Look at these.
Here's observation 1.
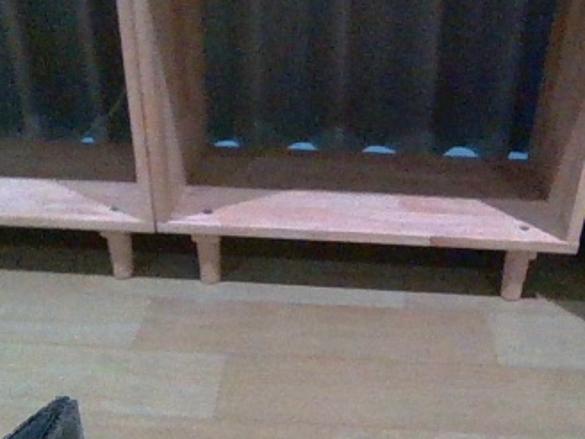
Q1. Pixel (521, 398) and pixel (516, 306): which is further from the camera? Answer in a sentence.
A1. Between pixel (521, 398) and pixel (516, 306), the object deeper in the scene is pixel (516, 306).

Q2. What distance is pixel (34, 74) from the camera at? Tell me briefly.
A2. The depth at pixel (34, 74) is 1244 mm.

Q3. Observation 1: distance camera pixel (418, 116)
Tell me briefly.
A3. The depth at pixel (418, 116) is 1238 mm.

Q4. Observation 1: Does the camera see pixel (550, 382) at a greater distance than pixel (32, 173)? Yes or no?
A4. No

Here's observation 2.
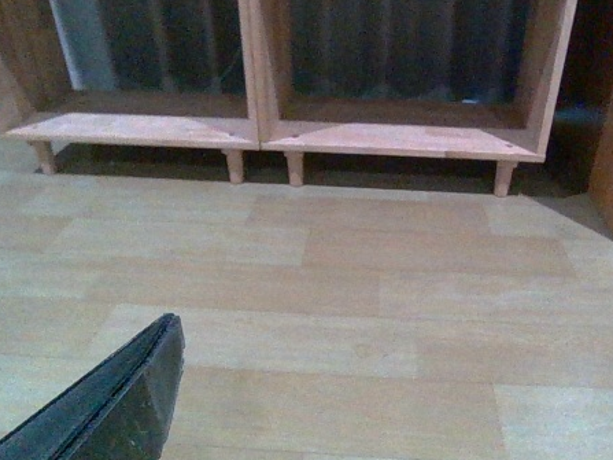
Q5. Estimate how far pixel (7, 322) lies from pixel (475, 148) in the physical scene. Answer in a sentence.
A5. The actual distance between pixel (475, 148) and pixel (7, 322) is close to 899 mm.

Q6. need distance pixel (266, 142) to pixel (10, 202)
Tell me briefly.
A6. The distance from pixel (266, 142) to pixel (10, 202) is 555 mm.

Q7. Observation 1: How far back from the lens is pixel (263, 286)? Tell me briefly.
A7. The image puts pixel (263, 286) at a depth of 1075 mm.

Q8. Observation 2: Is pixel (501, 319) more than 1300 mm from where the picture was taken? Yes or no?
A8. No

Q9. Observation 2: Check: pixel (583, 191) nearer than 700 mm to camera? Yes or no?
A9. No

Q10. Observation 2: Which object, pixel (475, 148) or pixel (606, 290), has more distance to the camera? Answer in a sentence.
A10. Between pixel (475, 148) and pixel (606, 290), the more distant from the lens is pixel (475, 148).

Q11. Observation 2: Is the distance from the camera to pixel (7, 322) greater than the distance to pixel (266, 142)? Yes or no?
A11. No

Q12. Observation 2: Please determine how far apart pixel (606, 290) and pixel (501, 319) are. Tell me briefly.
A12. The distance of pixel (606, 290) from pixel (501, 319) is about 208 mm.

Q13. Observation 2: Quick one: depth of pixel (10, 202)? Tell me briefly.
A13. Pixel (10, 202) lies at roughly 1200 mm from the camera.

